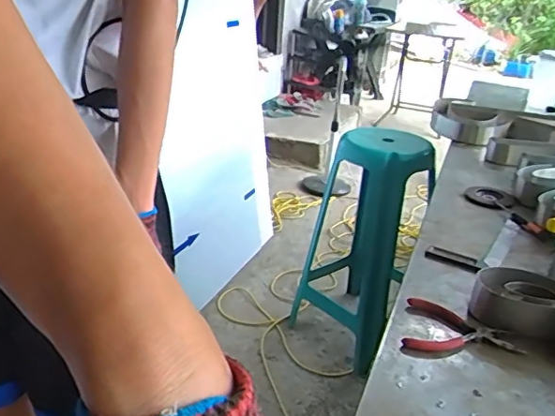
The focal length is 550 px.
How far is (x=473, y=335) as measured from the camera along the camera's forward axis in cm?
71.9

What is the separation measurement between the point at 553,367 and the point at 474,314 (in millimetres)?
115

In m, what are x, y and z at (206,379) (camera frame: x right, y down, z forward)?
(-0.023, 0.055, 0.176)

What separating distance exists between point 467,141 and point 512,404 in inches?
42.33

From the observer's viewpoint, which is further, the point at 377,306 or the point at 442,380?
the point at 377,306

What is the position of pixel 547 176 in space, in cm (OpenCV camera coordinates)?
(62.2, -7.3, 127.4)

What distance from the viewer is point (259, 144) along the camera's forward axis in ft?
7.630

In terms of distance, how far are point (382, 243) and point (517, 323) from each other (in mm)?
1010

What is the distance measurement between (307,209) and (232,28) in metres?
1.073

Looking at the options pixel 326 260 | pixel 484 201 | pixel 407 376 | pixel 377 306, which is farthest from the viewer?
pixel 326 260

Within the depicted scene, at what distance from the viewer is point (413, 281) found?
85.6 cm

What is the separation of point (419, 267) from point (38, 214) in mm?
774

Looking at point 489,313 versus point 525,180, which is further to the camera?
point 525,180

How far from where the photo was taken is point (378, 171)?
64.75 inches

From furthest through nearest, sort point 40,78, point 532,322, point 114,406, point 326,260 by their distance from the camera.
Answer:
point 326,260 > point 532,322 > point 40,78 > point 114,406

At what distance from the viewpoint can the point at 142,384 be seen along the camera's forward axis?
163 mm

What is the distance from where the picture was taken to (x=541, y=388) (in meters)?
0.651

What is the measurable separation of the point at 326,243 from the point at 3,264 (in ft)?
8.116

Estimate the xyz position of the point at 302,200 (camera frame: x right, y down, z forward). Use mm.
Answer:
(134, -38, 2970)

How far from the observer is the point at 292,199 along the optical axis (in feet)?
9.797

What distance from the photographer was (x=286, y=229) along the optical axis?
263.7cm

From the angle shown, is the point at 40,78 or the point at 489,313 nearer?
the point at 40,78

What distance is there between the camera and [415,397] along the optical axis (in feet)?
1.998
